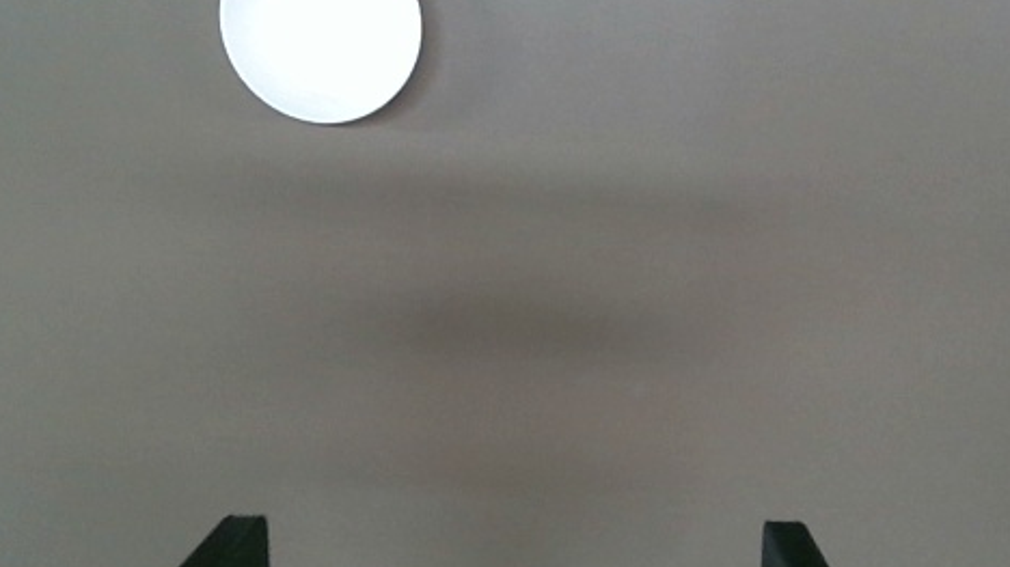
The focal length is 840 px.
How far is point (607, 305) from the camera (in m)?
0.603
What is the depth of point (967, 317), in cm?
61.6
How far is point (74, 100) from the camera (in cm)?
55.3
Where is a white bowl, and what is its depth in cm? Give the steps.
Location: (318, 1)
Edges: (221, 22), (419, 22)
Size in the image = 419 - 221 = 198 px
Real size ~ 12.1 cm
Distance = focal length * real size / size in the image = 840 * 12.1 / 198 = 51.3 cm
